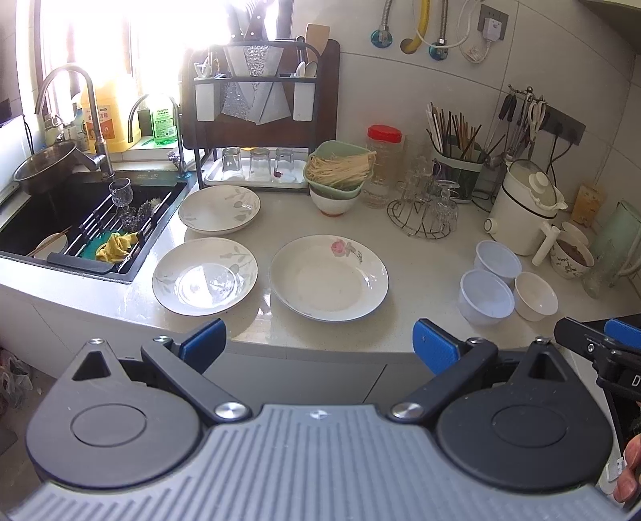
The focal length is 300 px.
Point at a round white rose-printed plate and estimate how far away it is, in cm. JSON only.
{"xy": [328, 277], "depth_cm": 53.5}
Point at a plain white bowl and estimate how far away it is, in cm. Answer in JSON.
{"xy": [486, 301], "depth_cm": 52.1}
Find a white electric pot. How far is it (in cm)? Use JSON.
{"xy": [528, 201], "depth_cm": 56.6}
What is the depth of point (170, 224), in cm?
61.5
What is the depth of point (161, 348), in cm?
8.4
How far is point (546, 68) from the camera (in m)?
0.586
